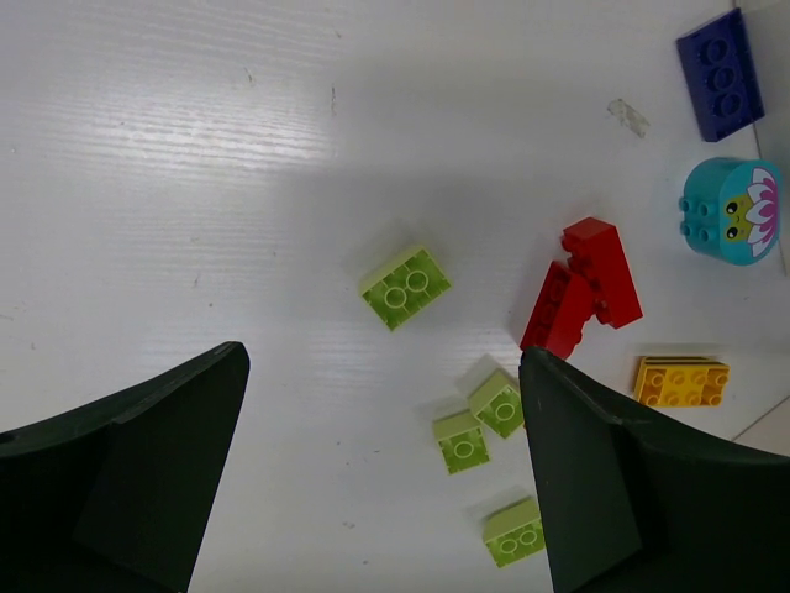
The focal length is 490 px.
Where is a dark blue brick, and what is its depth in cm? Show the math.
Location: (714, 52)
Edges: (707, 23), (736, 130)
Size in the image = √((736 − 707)² + (130 − 23)²) = 111 px
Real size ≈ 6.4 cm
Depth = focal length × real size ÷ size in the image = 490 × 6.4 ÷ 111 = 28.3 cm
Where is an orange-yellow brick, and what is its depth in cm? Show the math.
Location: (689, 382)
Edges: (636, 382), (726, 382)
Size in the image = 726 − 636 = 90 px
Real size ≈ 6.4 cm
Depth = focal length × real size ÷ size in the image = 490 × 6.4 ÷ 90 = 34.8 cm
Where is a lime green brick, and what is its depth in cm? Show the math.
Location: (410, 283)
Edges: (373, 309), (435, 263)
Size in the image = √((435 − 373)² + (309 − 263)²) = 77 px
Real size ≈ 4.6 cm
Depth = focal length × real size ÷ size in the image = 490 × 4.6 ÷ 77 = 29.3 cm
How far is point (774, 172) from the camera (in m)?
0.275
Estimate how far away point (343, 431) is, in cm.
33.6
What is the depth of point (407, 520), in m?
0.368
